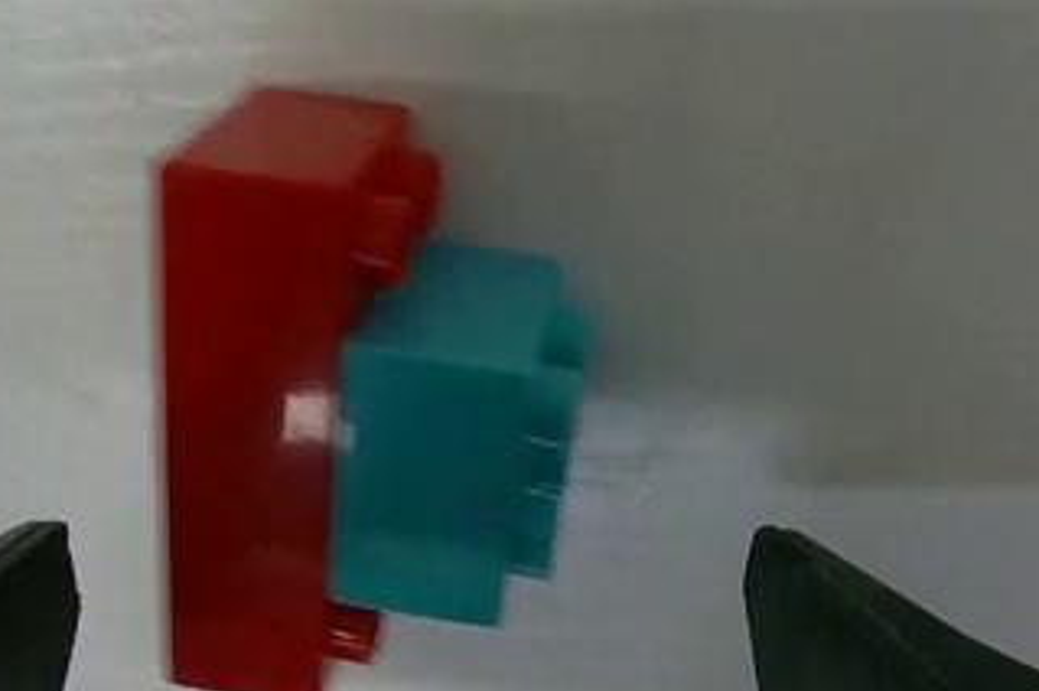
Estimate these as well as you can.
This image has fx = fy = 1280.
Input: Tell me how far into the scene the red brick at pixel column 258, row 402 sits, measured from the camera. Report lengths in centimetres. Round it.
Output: 13 centimetres
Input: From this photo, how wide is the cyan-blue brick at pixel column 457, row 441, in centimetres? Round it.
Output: 2 centimetres
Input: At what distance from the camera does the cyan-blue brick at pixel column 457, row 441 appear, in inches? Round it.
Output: 5 inches
